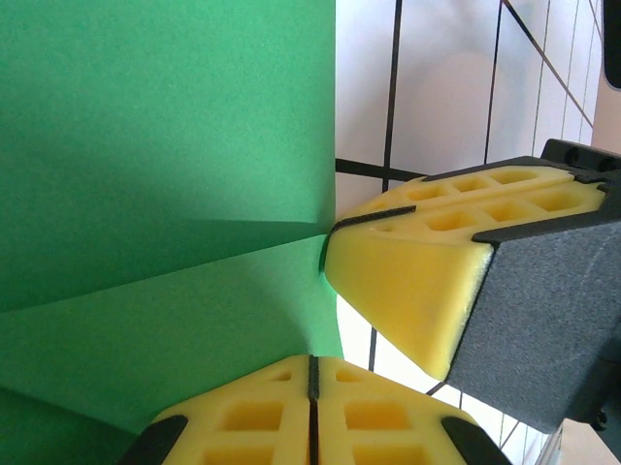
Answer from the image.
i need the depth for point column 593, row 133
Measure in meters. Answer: 0.516 m
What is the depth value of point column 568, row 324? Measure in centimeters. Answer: 7.9 cm
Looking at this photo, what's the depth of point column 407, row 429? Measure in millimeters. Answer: 63 mm
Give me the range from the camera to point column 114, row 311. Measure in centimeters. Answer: 6.4 cm
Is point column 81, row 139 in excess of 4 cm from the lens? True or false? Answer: true
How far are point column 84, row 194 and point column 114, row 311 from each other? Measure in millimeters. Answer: 20 mm
